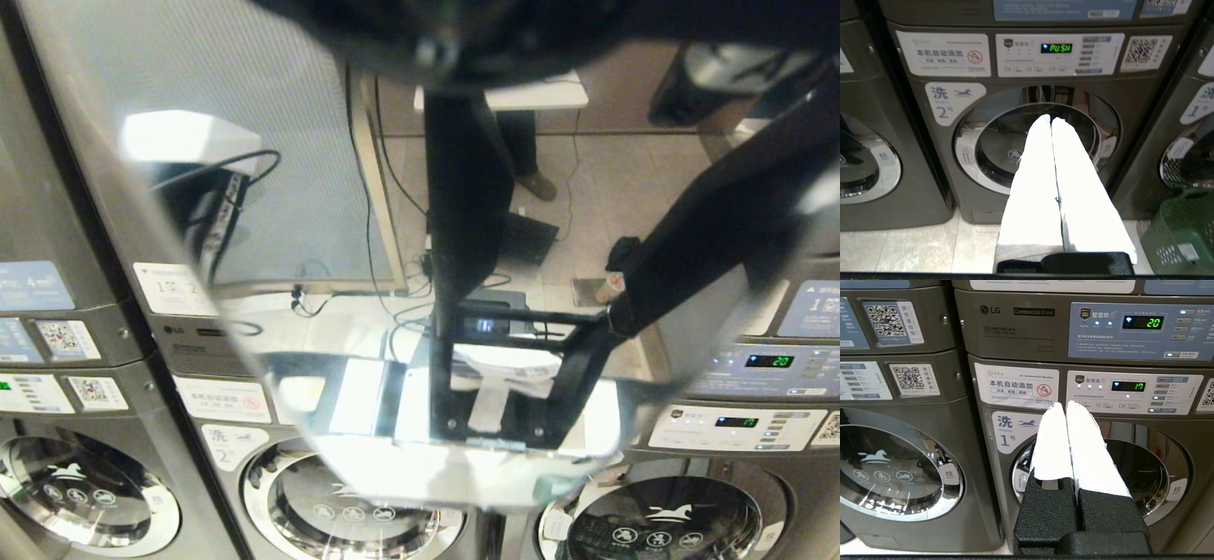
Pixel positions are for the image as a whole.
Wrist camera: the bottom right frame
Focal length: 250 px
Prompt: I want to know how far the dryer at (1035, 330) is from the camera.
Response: I'd say 488 mm.

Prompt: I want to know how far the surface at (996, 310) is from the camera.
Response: I'd say 480 mm.

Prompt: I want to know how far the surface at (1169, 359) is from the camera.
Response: I'd say 478 mm.

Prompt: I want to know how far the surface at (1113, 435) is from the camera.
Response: I'd say 630 mm.

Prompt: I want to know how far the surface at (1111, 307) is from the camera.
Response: I'd say 434 mm.

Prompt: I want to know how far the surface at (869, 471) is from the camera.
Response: I'd say 869 mm.

